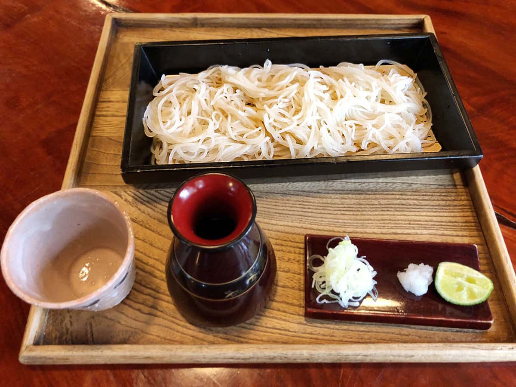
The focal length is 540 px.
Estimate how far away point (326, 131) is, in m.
0.378
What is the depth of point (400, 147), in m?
0.376
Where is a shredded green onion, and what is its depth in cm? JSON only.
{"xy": [342, 275], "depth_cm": 30.4}
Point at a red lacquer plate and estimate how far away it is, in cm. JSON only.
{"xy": [392, 289], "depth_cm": 31.3}
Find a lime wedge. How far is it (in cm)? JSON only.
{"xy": [462, 284], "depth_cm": 31.0}
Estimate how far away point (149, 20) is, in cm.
44.8
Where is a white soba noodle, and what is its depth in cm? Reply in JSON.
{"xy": [287, 113], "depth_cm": 38.7}
